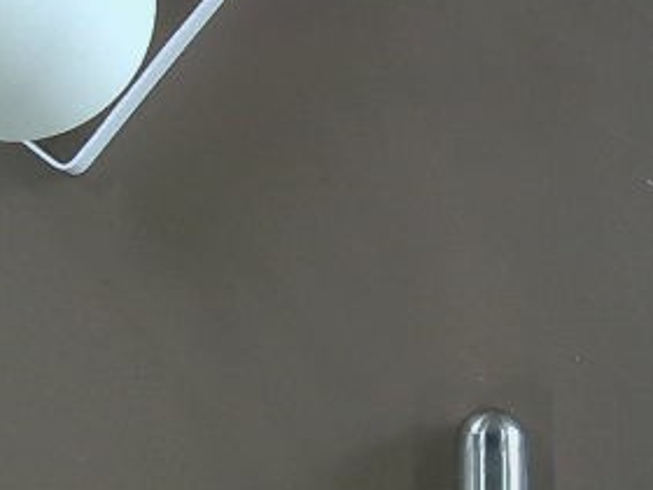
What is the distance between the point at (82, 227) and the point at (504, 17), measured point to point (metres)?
0.168
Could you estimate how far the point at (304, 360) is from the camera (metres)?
0.381
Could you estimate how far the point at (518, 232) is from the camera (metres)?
0.380
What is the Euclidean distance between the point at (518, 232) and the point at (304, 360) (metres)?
0.088
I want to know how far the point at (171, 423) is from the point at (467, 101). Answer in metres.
0.153
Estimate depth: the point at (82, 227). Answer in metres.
0.389
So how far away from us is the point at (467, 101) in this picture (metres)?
0.384
